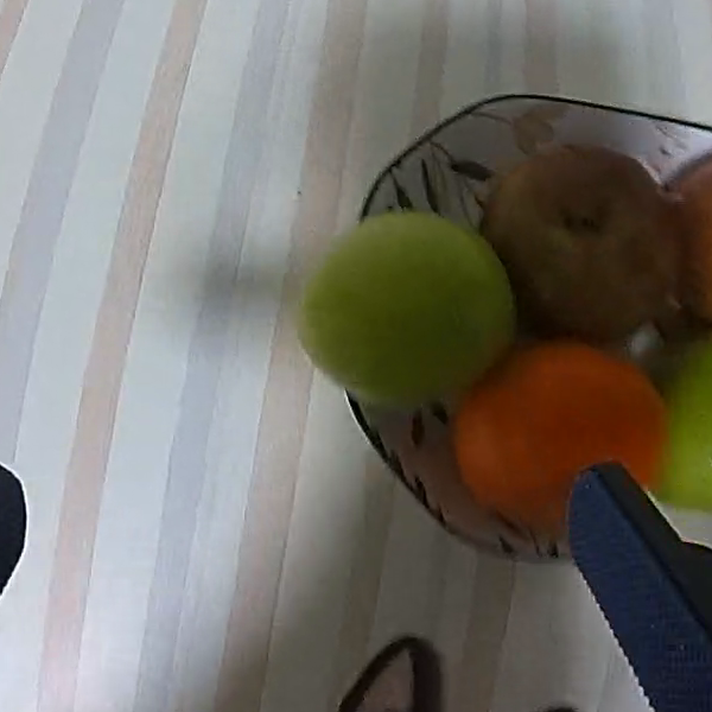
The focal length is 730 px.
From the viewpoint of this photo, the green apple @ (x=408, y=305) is 17.9 centimeters away.
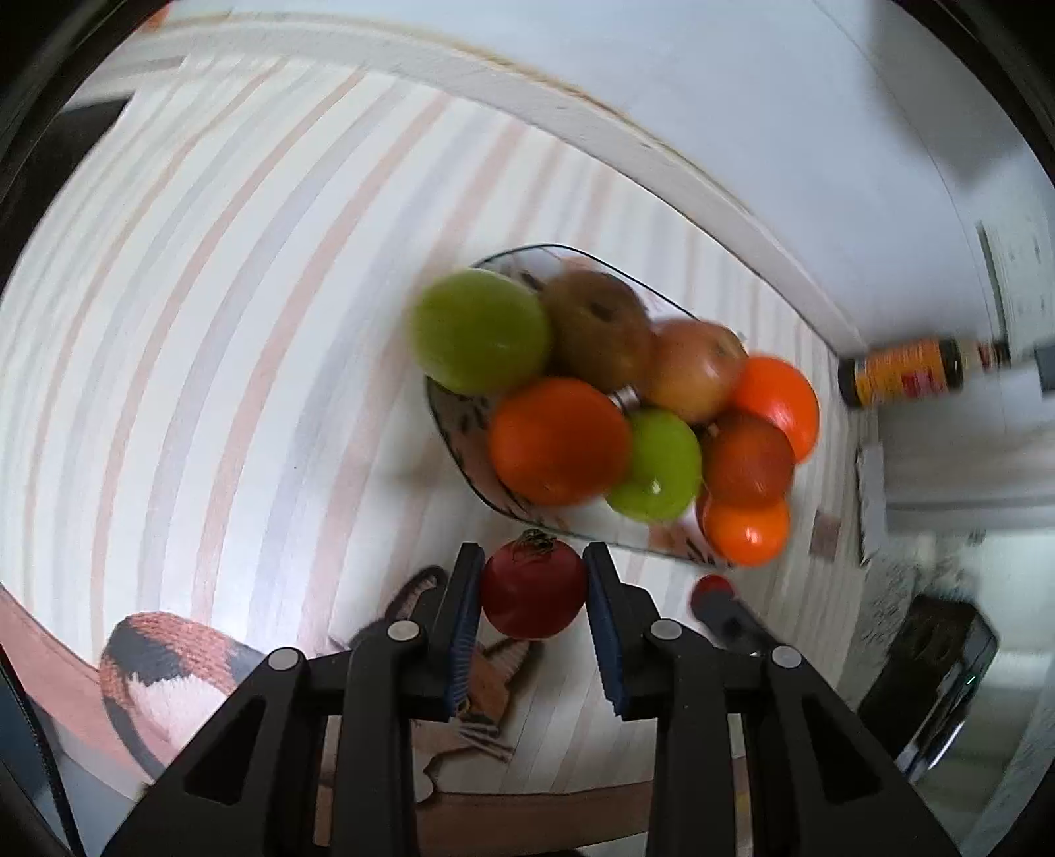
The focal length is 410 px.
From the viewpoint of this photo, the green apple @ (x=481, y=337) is 15.2 centimeters away.
